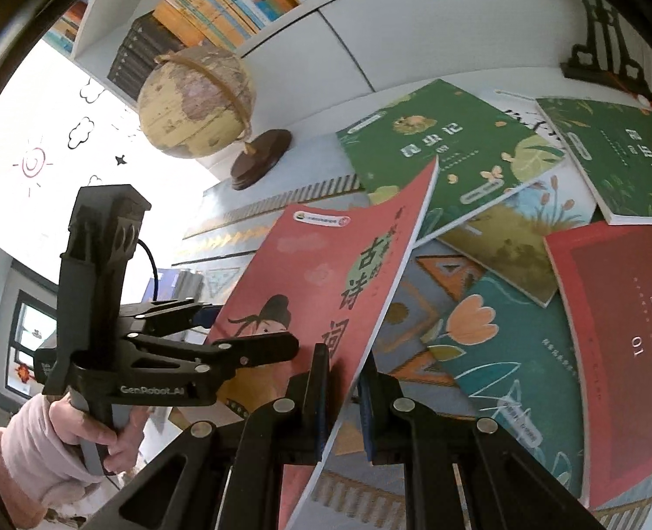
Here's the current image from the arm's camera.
Operator: Depth to the teal flower book at 523,359, please.
Options: 5.6 centimetres | 11.5 centimetres
Robot: 11.5 centimetres
Operator: dist the globe at 200,104 to pixel 216,431?
Options: 74.5 centimetres | 35.5 centimetres
Robot: 35.5 centimetres
Operator: What's the distance from my viewpoint to the globe at 200,104?
Options: 27.3 centimetres | 53.0 centimetres
Robot: 27.3 centimetres
Operator: How far off is pixel 501,192 from whoever took this picture?
Options: 11.6 centimetres | 16.4 centimetres | 8.2 centimetres
Robot: 16.4 centimetres
Operator: the camera and pixel 203,245 more than 100 centimetres apart?
Options: No | Yes
Robot: No
Operator: Camera distance of pixel 168,321?
Options: 34.7 centimetres | 17.6 centimetres
Robot: 17.6 centimetres
Operator: which of pixel 184,322 and pixel 216,431 does the camera see from farther away
Options: pixel 216,431 | pixel 184,322
Robot: pixel 184,322
